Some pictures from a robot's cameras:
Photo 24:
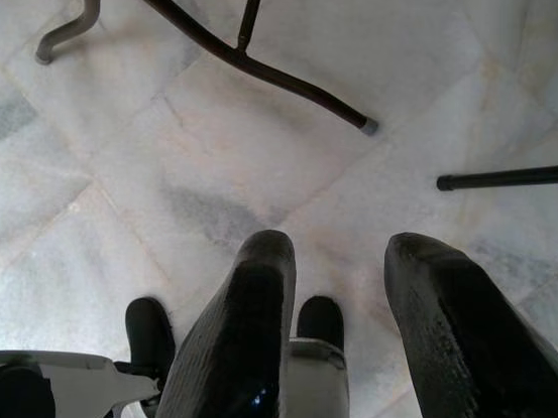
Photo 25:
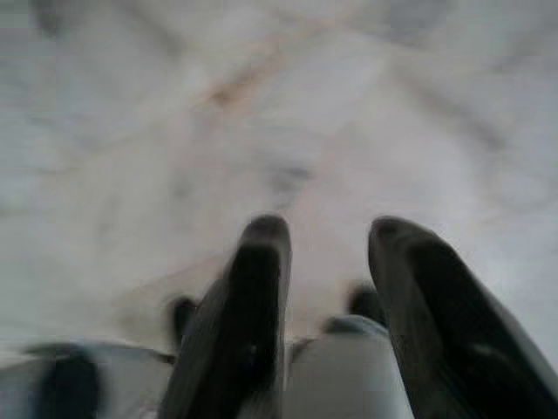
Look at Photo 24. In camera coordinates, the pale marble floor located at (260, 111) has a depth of 697 mm.
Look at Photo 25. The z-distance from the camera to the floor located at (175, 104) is 784 mm.
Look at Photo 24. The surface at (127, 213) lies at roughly 704 mm from the camera.
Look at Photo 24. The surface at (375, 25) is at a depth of 696 mm.
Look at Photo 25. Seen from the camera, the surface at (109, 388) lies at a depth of 253 mm.
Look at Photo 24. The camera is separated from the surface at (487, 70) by 659 mm.
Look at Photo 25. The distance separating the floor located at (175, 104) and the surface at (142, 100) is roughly 83 mm.
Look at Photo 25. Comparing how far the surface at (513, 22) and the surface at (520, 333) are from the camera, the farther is the surface at (513, 22).
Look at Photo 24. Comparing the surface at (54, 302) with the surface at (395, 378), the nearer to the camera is the surface at (395, 378).
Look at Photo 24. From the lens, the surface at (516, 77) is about 651 mm away.
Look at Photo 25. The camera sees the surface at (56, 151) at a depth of 824 mm.
